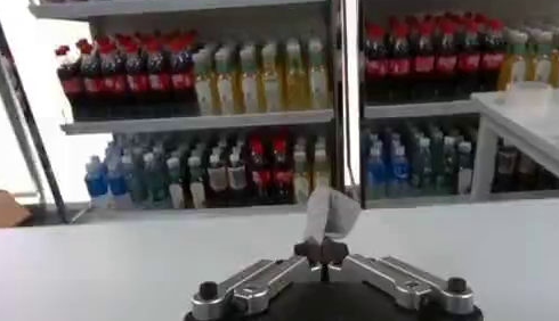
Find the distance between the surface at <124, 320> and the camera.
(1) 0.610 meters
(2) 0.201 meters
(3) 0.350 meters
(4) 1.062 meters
3

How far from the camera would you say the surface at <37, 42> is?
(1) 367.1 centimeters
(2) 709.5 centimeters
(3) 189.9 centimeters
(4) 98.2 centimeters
3

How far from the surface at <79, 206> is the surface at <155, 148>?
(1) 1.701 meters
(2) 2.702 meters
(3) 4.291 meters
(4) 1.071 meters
4

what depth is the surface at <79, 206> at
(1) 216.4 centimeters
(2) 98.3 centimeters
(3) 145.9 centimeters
1

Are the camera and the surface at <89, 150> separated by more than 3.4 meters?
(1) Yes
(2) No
2

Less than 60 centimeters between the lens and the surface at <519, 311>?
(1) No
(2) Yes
2

